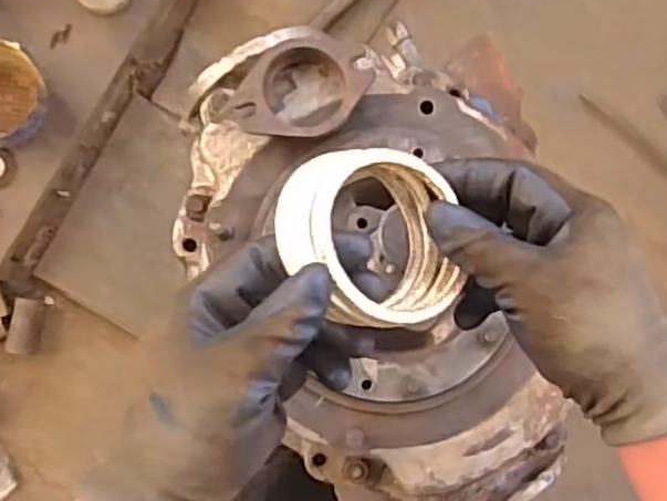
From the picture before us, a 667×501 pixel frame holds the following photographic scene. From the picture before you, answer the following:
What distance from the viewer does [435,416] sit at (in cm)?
69.9

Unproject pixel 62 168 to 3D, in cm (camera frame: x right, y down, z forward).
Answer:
(-46.9, -13.6, 141.9)

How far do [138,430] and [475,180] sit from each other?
8.07 inches

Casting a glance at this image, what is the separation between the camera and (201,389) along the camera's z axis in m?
0.336

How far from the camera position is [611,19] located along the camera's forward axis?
146.4cm

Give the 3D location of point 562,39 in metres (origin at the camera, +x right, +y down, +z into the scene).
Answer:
(0.463, -0.415, 1.477)

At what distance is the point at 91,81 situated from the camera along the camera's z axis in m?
1.445

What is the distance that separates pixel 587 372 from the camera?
0.349m

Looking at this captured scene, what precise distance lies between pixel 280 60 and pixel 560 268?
1.451ft

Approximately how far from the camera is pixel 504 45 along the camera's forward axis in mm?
1499

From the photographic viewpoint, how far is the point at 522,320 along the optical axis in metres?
0.355

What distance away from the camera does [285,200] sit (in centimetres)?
36.6

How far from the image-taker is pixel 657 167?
1.448 m

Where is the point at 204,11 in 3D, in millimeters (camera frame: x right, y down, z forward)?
(-230, -442, 1501)

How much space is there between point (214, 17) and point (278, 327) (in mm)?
1265
